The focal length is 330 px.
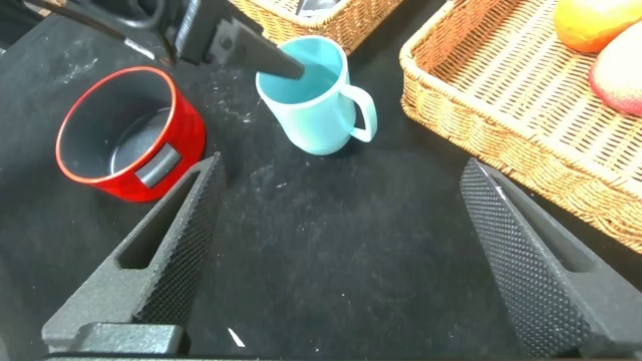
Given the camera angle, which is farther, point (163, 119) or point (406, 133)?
point (163, 119)

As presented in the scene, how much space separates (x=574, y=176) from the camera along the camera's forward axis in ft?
0.77

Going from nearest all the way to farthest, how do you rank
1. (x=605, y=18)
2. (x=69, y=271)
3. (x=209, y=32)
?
1. (x=209, y=32)
2. (x=605, y=18)
3. (x=69, y=271)

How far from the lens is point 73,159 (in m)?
0.36

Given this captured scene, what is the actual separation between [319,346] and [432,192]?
16.9 centimetres

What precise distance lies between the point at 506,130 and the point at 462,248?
0.10m

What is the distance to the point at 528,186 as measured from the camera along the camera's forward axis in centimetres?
28.0

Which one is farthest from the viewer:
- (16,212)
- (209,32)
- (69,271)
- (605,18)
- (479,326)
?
(16,212)

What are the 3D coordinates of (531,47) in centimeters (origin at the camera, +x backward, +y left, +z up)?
(-33.6, -22.1, 14.2)

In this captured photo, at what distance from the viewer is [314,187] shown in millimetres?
334

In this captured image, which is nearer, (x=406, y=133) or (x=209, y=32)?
(x=209, y=32)

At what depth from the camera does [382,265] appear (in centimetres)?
28.7

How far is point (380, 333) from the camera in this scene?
10.48 inches

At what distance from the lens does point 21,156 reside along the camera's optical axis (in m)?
0.46

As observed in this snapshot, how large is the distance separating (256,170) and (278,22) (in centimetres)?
17.3

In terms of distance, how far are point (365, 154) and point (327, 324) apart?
0.17 meters

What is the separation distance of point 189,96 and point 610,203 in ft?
1.47

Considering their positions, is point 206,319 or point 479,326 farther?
point 206,319

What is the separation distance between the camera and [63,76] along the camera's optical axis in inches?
20.31

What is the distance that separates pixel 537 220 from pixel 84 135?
44.9 cm

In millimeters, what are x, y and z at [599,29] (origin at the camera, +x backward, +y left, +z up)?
(-281, -244, 134)

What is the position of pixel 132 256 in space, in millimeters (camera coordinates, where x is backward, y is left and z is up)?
(-91, 52, -20)

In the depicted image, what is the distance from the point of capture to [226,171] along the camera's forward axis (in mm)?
369
